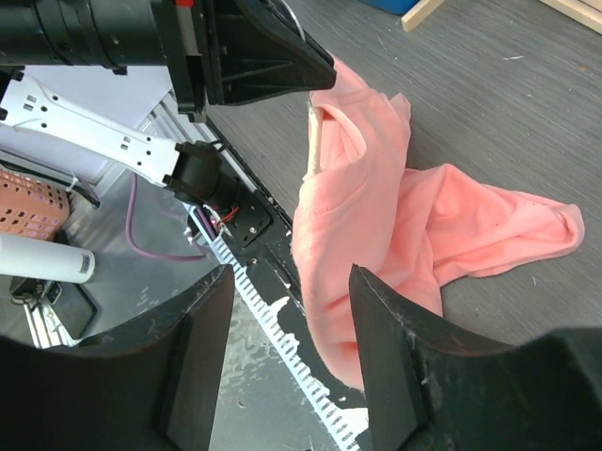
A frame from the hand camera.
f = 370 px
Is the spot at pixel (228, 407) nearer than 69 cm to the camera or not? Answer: Yep
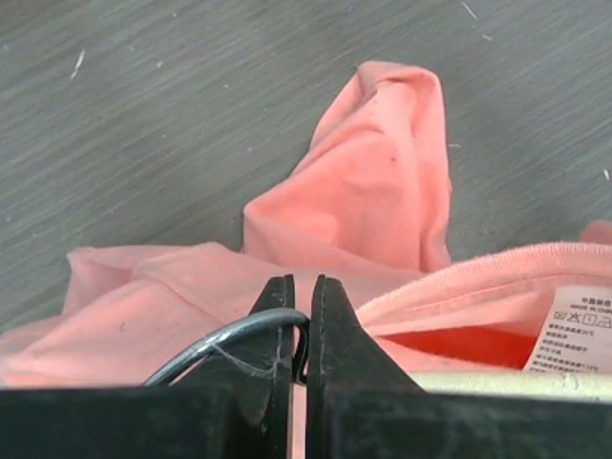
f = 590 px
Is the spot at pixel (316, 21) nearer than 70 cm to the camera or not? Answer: Yep
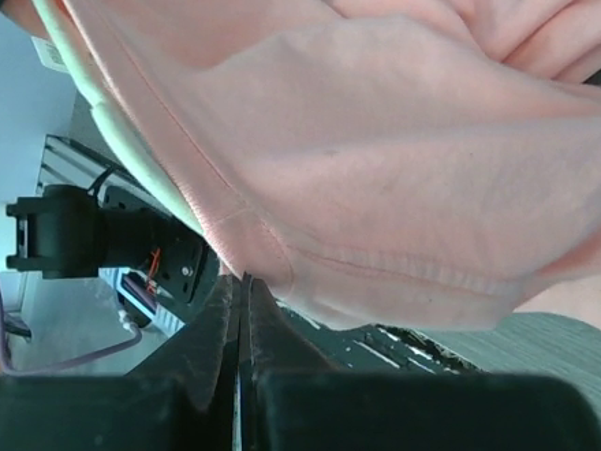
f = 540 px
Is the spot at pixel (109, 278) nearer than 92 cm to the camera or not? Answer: Yep
